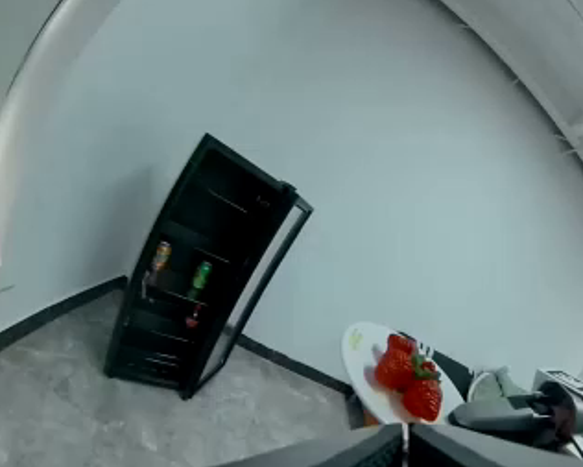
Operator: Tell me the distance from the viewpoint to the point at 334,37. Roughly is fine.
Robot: Looks like 164 centimetres.
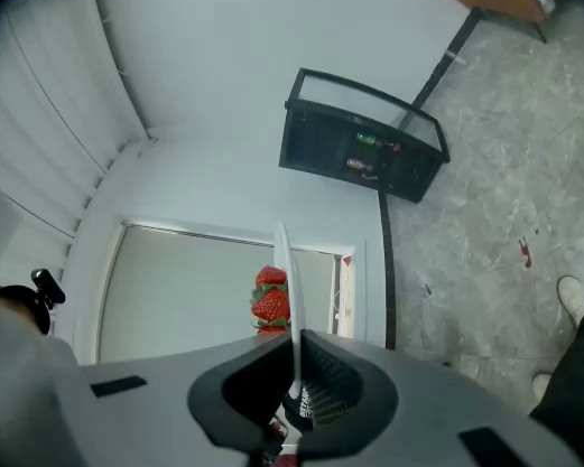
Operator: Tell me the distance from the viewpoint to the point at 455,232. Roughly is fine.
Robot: Looks like 73 centimetres.
